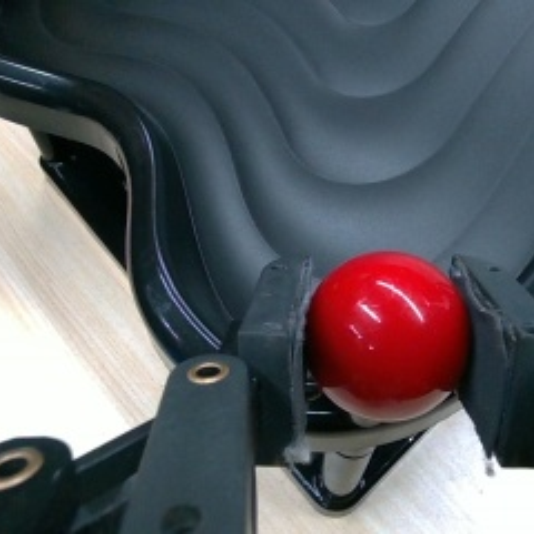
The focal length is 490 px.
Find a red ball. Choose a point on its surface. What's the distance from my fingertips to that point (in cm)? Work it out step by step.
Where the fingertips would meet: pixel (375, 295), depth ≈ 11.2 cm
Red ball: pixel (388, 317), depth ≈ 8.4 cm
Ahead = object depth - fingertip depth = 8.4 - 11.2 = -2.8 cm
Right of the fingertips ≈ 0.0 cm
Down from the fingertips ≈ 0.2 cm
Straight-line distance = sqrt(ahead^2 + right^2 + down^2) = sqrt((-2.8)^2 + 0.0^2 + 0.2^2) = 2.8 cm
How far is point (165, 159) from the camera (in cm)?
15.7
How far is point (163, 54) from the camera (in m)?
0.206
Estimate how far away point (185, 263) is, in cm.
13.5
